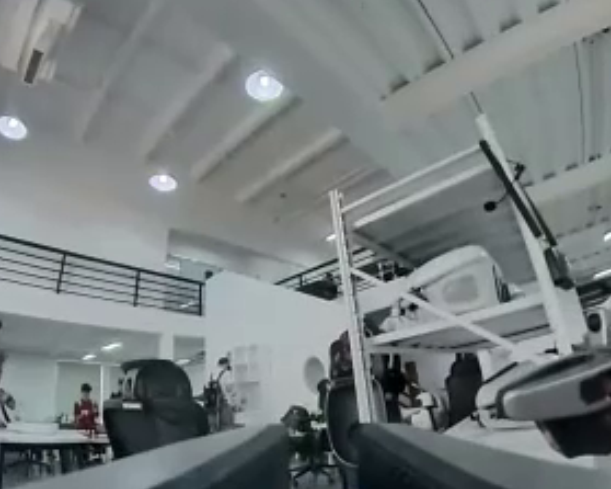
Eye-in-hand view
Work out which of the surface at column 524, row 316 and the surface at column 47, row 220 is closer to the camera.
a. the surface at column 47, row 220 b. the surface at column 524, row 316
b. the surface at column 524, row 316
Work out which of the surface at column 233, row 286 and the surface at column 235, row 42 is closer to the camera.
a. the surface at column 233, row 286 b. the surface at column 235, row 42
b. the surface at column 235, row 42
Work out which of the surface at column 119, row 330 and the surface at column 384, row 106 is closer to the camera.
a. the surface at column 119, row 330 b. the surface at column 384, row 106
b. the surface at column 384, row 106
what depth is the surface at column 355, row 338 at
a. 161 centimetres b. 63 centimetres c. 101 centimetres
c. 101 centimetres
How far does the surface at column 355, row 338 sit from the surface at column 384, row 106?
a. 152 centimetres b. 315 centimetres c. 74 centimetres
a. 152 centimetres
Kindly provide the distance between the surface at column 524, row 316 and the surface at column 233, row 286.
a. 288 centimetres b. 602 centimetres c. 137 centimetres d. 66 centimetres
b. 602 centimetres
